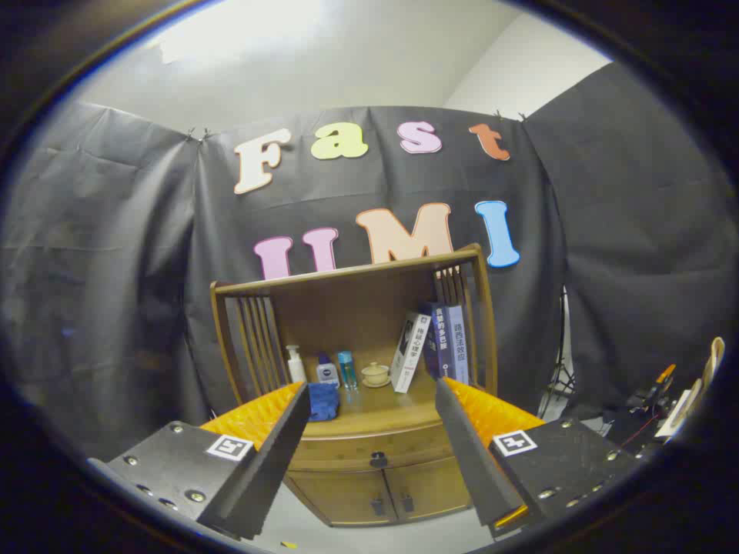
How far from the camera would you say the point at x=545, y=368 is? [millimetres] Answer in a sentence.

The point at x=545, y=368 appears at a camera distance of 943 mm.

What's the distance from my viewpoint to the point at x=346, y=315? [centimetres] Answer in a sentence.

From where the picture was taken, the point at x=346, y=315 is about 79.3 cm away.

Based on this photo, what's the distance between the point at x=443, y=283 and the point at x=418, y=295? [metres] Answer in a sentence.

The distance from the point at x=443, y=283 to the point at x=418, y=295 is 0.122 m.

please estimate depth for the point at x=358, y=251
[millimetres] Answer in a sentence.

The camera is separated from the point at x=358, y=251 by 868 mm.

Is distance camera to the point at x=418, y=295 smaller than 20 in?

No

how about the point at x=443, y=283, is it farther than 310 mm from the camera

Yes

